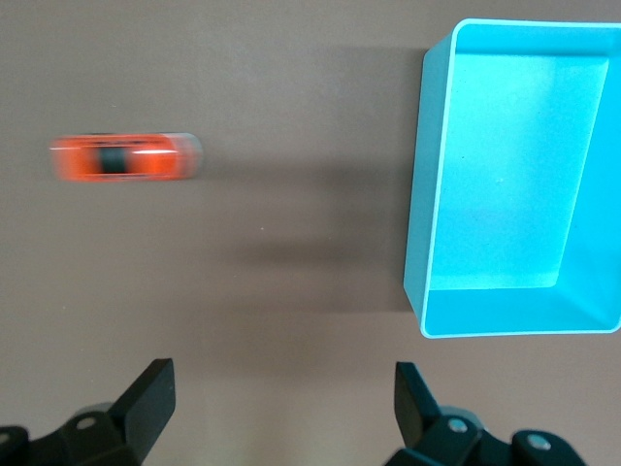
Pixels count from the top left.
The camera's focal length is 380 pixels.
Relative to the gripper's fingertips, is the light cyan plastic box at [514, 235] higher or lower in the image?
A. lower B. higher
B
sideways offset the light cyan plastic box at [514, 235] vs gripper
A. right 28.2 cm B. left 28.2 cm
A
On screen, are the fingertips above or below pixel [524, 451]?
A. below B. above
B
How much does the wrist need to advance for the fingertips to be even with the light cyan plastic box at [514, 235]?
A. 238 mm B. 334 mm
B
